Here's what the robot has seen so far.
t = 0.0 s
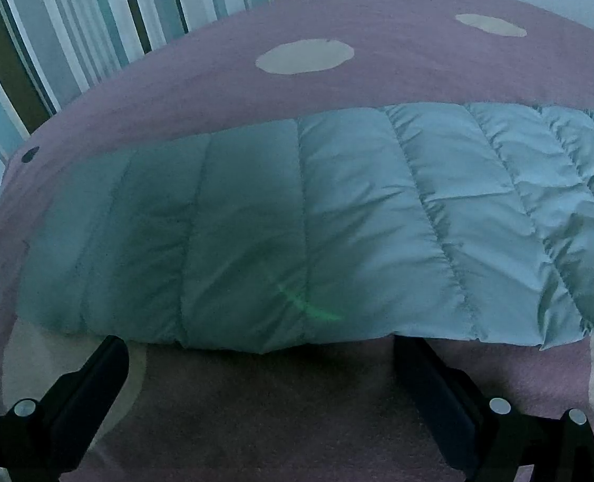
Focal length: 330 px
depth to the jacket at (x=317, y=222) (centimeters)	12.4
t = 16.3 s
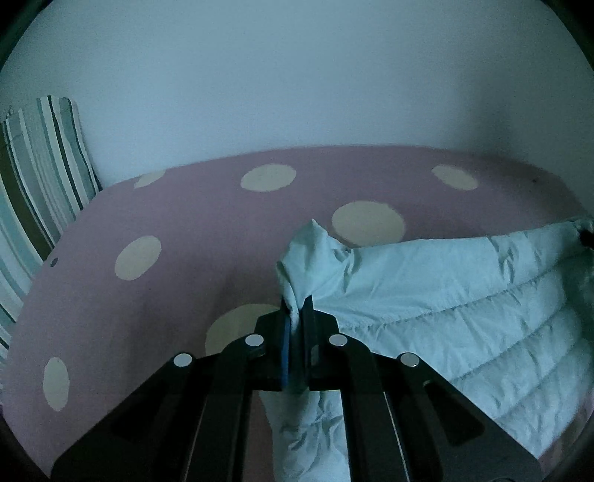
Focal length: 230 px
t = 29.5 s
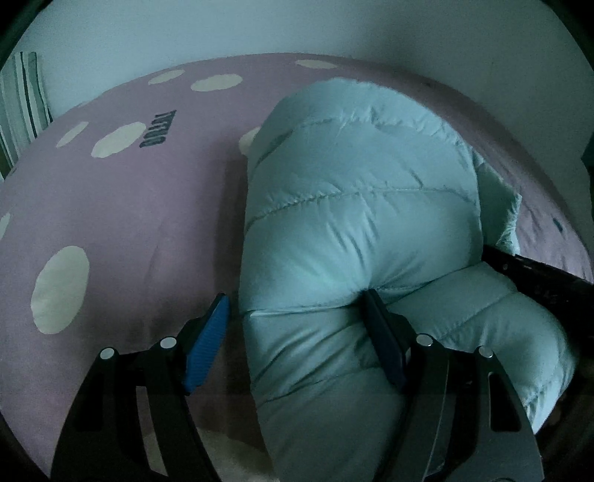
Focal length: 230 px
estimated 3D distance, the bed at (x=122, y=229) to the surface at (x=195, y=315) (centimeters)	10.8
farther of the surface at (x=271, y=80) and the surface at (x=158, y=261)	surface at (x=271, y=80)
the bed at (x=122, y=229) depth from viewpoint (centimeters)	16.0
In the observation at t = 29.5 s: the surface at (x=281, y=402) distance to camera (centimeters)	7.7
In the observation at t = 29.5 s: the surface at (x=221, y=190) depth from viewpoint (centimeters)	19.5
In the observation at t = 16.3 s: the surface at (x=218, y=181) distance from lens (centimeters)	45.0
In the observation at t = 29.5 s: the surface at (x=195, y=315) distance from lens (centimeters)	13.4
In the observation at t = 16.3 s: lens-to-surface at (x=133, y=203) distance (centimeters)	45.1
